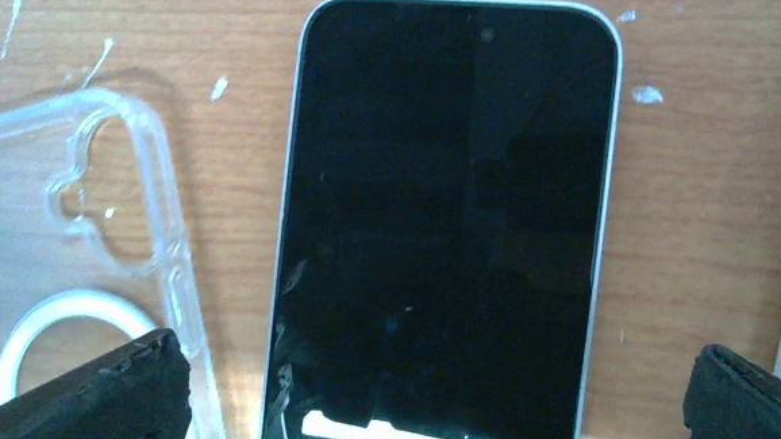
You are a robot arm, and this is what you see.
Determine whether the gripper is lined up with the phone @ (451, 135) to a tolerance of 0.48 inches.
No.

Side offset from my fingertips to the case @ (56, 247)?
4.1 inches left.

How far away along the pointing direction is the case from the gripper fingertips?
Around 1.8 inches.

Along the approach direction, how far is the phone @ (451, 135) past the fingertips?
Around 1.5 inches.

